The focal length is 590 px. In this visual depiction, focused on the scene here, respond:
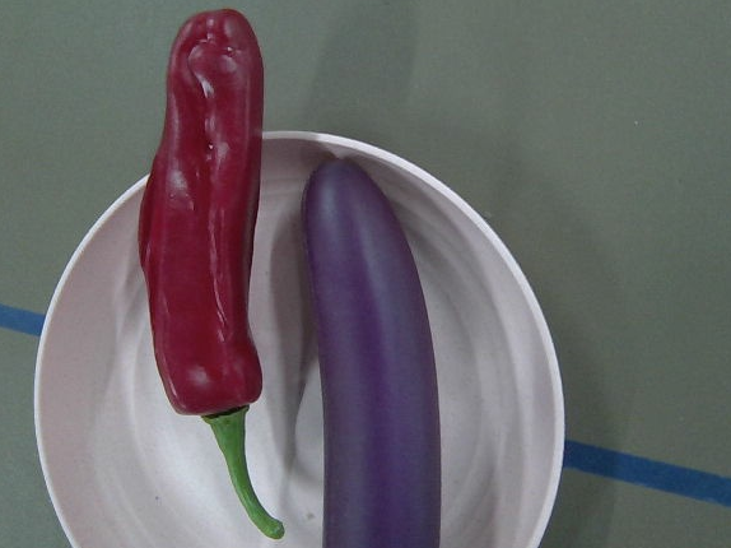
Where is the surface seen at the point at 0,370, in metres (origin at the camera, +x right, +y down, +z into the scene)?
(-0.168, 0.044, 0.276)

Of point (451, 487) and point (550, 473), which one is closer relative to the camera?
point (550, 473)

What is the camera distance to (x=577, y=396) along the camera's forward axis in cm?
21.4

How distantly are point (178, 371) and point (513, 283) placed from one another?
0.115m

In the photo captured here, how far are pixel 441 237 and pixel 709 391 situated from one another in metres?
0.108

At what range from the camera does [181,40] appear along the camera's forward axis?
0.183m

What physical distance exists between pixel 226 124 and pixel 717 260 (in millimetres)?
173

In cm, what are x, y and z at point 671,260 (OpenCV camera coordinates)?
(10.8, -0.5, 20.6)

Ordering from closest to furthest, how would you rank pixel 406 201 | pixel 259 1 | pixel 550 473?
pixel 550 473
pixel 406 201
pixel 259 1

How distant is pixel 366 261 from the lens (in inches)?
7.66

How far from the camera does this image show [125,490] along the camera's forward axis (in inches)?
9.72

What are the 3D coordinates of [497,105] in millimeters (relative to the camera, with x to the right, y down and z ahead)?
(50, -64, 220)

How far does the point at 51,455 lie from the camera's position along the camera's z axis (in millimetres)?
236

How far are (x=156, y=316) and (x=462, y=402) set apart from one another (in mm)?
113

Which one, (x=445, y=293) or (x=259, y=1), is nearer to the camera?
(x=445, y=293)

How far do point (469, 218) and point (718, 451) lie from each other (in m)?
0.120

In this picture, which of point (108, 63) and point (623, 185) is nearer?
point (623, 185)

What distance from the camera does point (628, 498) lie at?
21.0 centimetres

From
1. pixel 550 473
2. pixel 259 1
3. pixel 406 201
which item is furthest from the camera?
pixel 259 1

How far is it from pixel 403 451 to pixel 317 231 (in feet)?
0.251

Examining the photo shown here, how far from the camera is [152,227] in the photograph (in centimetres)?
19.5

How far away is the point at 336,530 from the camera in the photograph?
0.622 ft

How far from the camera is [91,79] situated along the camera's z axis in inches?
10.37
